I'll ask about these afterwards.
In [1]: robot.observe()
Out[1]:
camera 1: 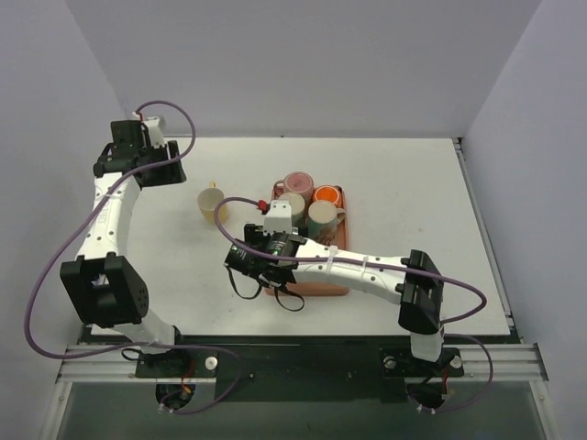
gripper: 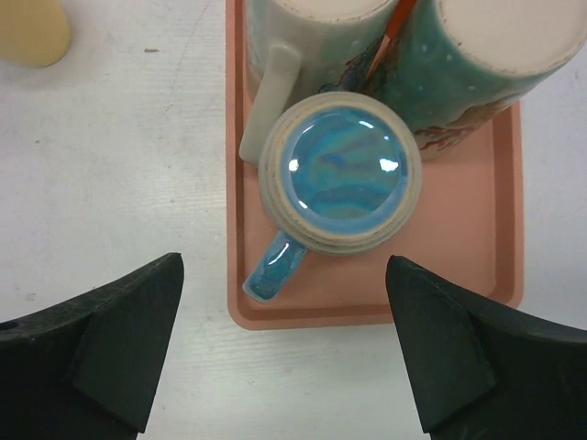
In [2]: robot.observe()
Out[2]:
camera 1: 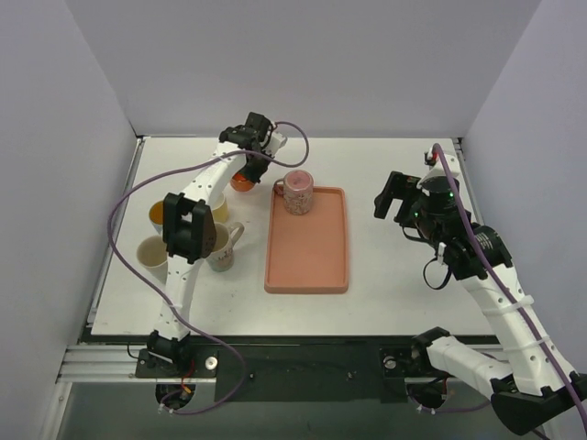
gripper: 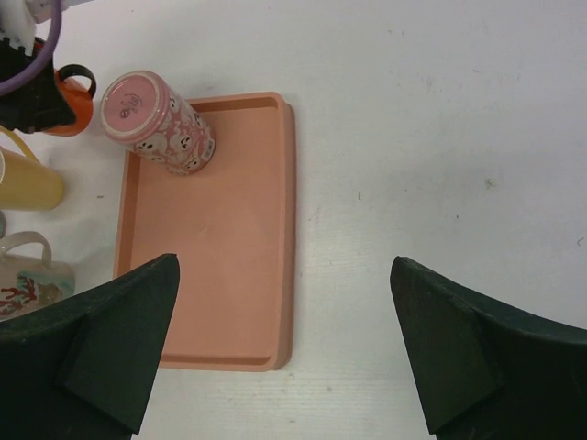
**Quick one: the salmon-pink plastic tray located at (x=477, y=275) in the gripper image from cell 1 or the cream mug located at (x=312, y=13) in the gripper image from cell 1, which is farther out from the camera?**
the salmon-pink plastic tray

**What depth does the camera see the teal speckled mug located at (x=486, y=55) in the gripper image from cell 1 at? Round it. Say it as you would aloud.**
sixteen centimetres

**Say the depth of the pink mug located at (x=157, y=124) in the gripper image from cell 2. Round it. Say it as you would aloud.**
thirty-seven centimetres

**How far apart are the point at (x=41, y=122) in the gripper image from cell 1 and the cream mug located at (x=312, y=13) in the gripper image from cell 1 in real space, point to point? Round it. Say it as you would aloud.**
twenty-six centimetres

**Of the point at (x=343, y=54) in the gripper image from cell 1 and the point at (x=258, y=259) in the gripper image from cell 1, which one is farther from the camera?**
the point at (x=258, y=259) in the gripper image from cell 1

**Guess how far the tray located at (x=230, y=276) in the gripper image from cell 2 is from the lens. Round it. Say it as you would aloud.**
forty-four centimetres

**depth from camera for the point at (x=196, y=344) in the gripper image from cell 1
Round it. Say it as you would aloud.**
thirty centimetres

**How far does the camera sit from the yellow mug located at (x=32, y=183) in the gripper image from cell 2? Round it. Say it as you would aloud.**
fifty centimetres

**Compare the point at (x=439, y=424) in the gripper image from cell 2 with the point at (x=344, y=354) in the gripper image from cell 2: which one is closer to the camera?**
the point at (x=439, y=424) in the gripper image from cell 2

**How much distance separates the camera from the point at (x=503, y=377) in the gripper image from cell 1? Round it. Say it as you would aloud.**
seven centimetres

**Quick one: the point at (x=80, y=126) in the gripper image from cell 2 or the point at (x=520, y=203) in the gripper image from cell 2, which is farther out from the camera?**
the point at (x=80, y=126) in the gripper image from cell 2

